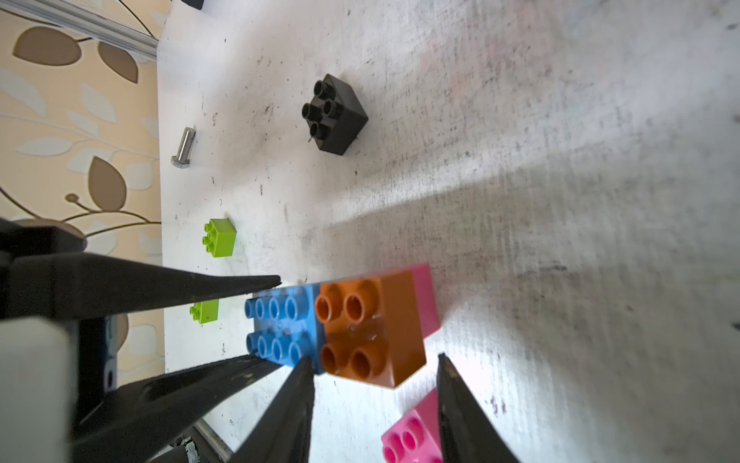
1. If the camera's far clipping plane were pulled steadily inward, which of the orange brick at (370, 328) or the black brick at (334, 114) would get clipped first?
The black brick
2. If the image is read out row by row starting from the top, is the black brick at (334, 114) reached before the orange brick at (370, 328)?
Yes
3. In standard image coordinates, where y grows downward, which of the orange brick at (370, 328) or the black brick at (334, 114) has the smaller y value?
The black brick
